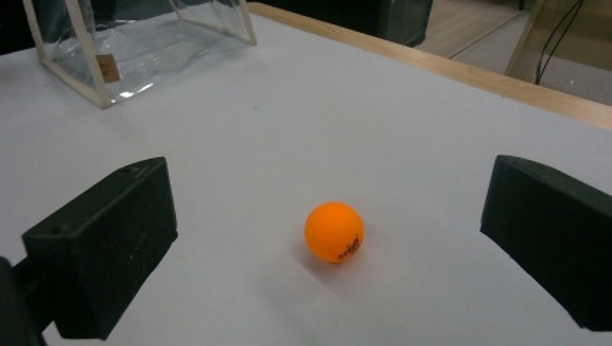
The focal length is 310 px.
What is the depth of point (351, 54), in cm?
45.7
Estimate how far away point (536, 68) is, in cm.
137.0
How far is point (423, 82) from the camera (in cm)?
39.1
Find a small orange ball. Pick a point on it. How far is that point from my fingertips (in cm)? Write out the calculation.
Where the fingertips would meet: pixel (330, 196), depth ≈ 11.2 cm
Small orange ball: pixel (334, 232), depth ≈ 19.5 cm
Ahead = object depth - fingertip depth = 19.5 - 11.2 = 8.3 cm
Right of the fingertips ≈ 0.9 cm
Down from the fingertips ≈ 2.9 cm
Straight-line distance = √(ahead² + right² + down²) = √(8.3² + 0.9² + 2.9²) = 8.8 cm
